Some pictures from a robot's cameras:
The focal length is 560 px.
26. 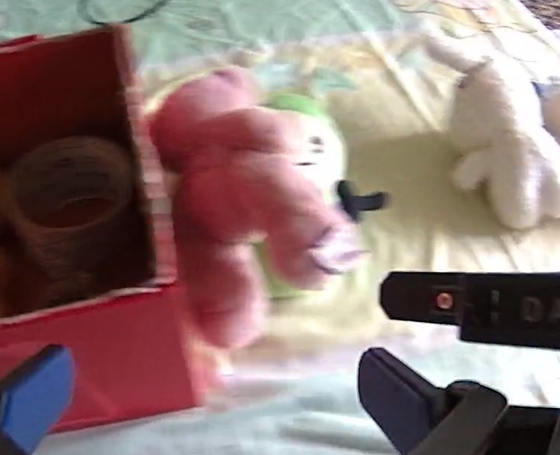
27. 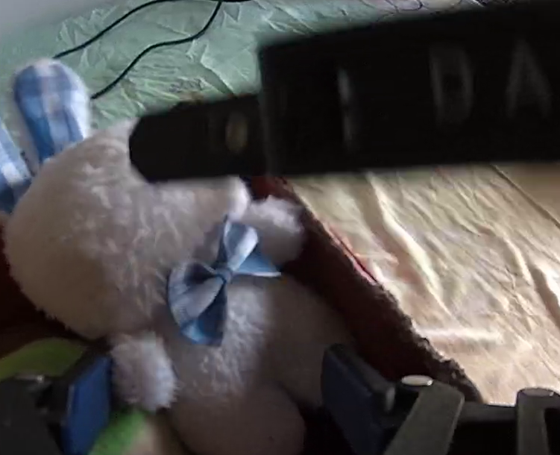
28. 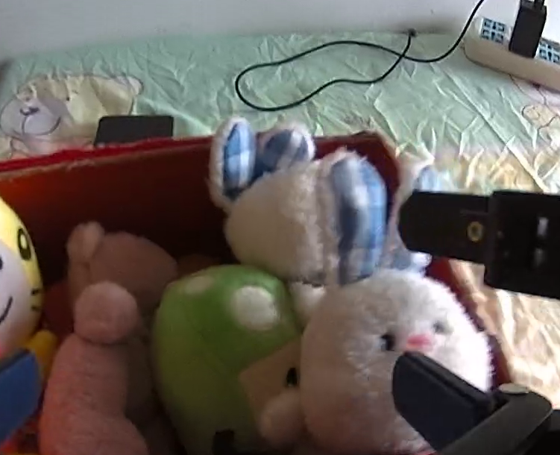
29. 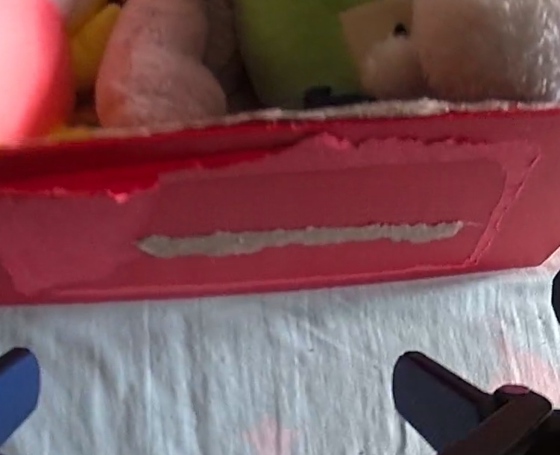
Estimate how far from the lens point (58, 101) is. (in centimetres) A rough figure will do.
20 cm
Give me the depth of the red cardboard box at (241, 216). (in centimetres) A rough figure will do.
18 cm
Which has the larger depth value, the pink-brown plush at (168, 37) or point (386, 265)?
Point (386, 265)
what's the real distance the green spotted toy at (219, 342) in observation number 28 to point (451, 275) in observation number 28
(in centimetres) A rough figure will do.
11 cm
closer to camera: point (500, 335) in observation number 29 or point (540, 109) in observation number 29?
Point (540, 109) in observation number 29
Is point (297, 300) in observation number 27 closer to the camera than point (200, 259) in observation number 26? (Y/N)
Y
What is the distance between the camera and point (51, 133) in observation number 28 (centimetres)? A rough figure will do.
50 cm
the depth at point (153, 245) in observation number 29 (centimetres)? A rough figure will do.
19 cm
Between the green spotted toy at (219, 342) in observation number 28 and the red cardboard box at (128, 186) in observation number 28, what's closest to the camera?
The green spotted toy
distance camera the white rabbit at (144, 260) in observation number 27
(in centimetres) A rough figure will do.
16 cm
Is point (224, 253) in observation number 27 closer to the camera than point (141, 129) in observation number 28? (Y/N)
Y
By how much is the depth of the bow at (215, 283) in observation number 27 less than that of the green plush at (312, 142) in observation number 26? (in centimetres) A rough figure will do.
17 cm
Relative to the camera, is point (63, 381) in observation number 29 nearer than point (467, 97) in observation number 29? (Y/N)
N
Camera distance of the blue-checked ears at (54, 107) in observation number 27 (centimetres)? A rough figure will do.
18 cm
